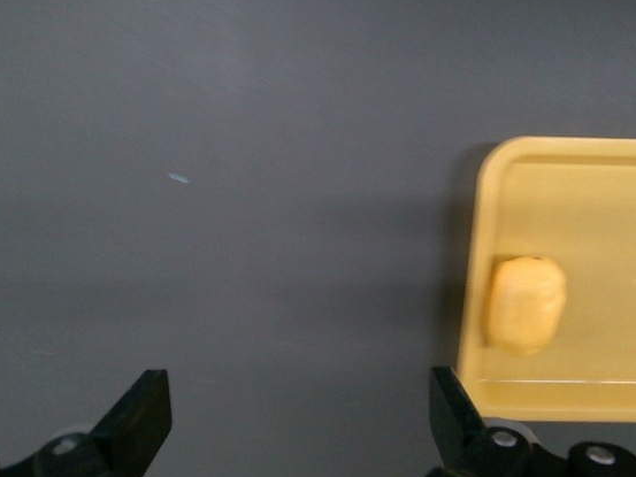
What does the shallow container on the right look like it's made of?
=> It looks like it's made of smooth molded plastic.
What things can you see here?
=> A yellow tray, a rounded yellowish lump, black gripper fingers, a grey surface and a small pale scrap.
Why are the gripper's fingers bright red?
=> They aren't red; the gripper's fingers are black.
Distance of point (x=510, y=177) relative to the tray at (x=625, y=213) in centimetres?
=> Around 11.1 cm
